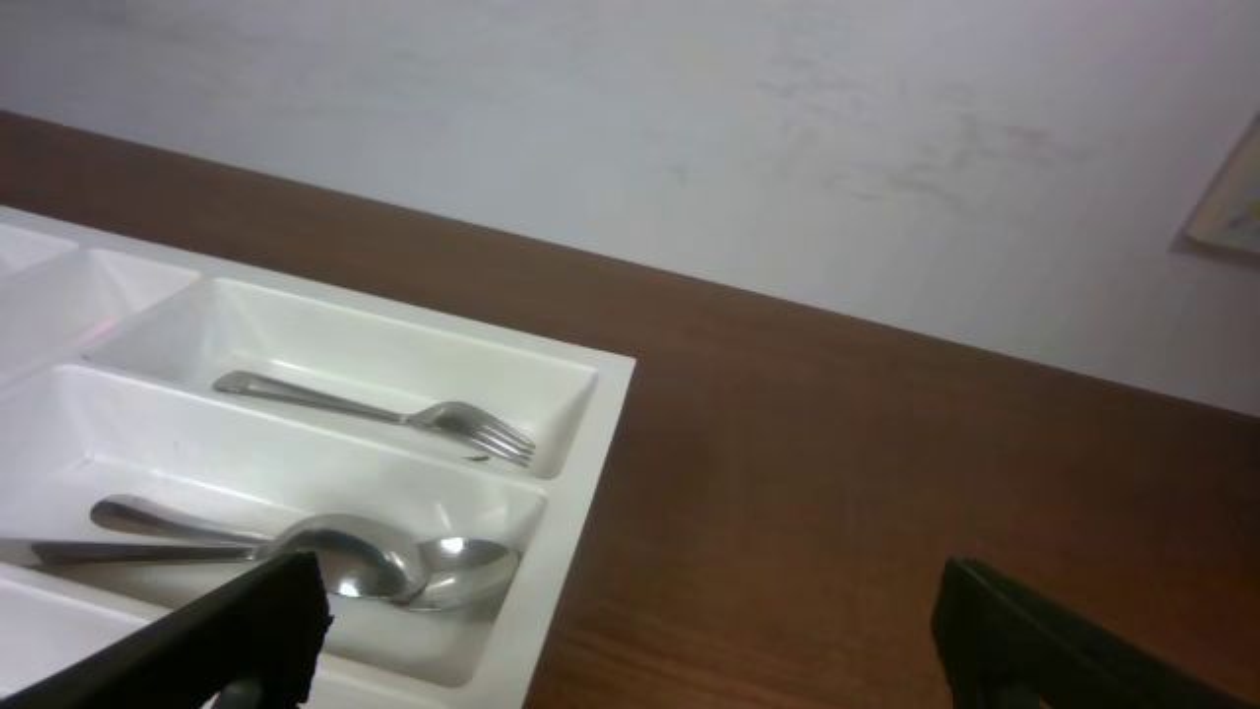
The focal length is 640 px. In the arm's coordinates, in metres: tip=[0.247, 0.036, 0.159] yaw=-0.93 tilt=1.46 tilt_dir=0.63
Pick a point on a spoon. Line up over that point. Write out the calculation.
Spoon: at (475, 564)
Going straight down, the gripper lands: below the picture
Error right in the picture ≈ -0.042 m
Error up in the picture ≈ 0.134 m
Picture right, in the arm's axes = (cos(yaw), sin(yaw)) = (cos(-0.93), sin(-0.93)) = (0.598, -0.802)
Picture up, in the arm's axes = (-sin(yaw), cos(yaw)) = (0.802, 0.598)
Move = error right · picture right + error up · picture up = -0.042 · (0.598, -0.802) + 0.134 · (0.802, 0.598) = (0.082, 0.114) m
Goal = tip + move = (0.247, 0.036) + (0.082, 0.114) = (0.329, 0.150) m
Length of the move = √(0.082² + 0.114²) = 0.140 m
Lined up before moving (within 0.02 m)? 0.140 ≥ 0.02, so no
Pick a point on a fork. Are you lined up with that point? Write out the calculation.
Fork: at (453, 420)
Going straight down, the gripper lands: below the picture
Error right in the picture ≈ -0.075 m
Error up in the picture ≈ 0.229 m
Picture right, in the arm's axes = (cos(yaw), sin(yaw)) = (cos(-0.93), sin(-0.93)) = (0.598, -0.802)
Picture up, in the arm's axes = (-sin(yaw), cos(yaw)) = (0.802, 0.598)
Move = error right · picture right + error up · picture up = -0.075 · (0.598, -0.802) + 0.229 · (0.802, 0.598) = (0.139, 0.197) m
Goal = tip + move = (0.247, 0.036) + (0.139, 0.197) = (0.386, 0.233) m
Length of the move = √(0.139² + 0.197²) = 0.241 m
Lined up (within 0.02 m)? 0.241 ≥ 0.02, so no
